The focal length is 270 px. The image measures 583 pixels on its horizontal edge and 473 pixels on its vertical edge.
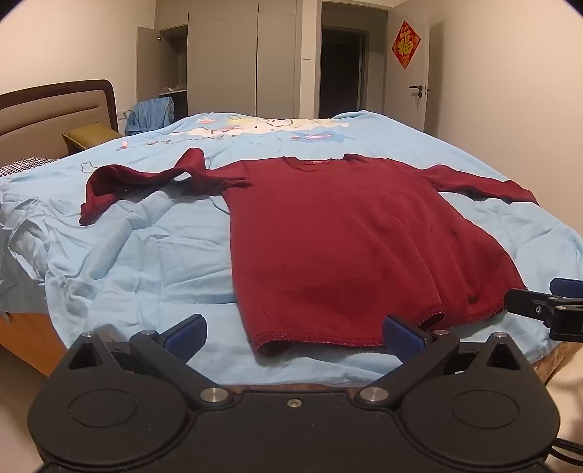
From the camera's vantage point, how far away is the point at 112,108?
5.709 feet

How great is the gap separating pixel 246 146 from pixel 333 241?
0.735 m

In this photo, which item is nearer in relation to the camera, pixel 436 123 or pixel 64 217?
pixel 64 217

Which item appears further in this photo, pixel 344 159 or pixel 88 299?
pixel 344 159

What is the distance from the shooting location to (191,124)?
1.522 m

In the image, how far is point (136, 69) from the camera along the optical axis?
217.6 cm

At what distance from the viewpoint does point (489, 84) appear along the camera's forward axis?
1.487m

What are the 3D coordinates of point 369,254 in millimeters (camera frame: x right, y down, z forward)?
(81, 5, 301)

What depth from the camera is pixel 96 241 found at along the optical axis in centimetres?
30.7

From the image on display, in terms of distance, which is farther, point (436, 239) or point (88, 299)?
point (436, 239)

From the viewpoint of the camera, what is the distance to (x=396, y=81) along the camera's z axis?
2459 millimetres

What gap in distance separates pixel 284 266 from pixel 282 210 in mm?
132

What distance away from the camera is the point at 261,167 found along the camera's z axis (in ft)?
1.918

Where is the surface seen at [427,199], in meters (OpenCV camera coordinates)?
(0.241, -0.094, 0.460)

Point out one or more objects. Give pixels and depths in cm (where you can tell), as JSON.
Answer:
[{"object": "dark red long-sleeved shirt", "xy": [346, 236], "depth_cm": 33.2}, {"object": "padded headboard", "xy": [47, 116]}, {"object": "olive pillow", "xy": [91, 136], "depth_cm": 139.2}, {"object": "dark doorway", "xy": [343, 72], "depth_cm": 390.6}, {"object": "light blue bedsheet", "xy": [146, 262], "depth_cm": 28.5}, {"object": "wardrobe", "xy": [237, 62], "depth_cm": 255.1}]

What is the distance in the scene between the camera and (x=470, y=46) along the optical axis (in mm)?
1541

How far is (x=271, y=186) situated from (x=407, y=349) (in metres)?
0.404

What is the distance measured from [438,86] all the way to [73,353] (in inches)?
127.29
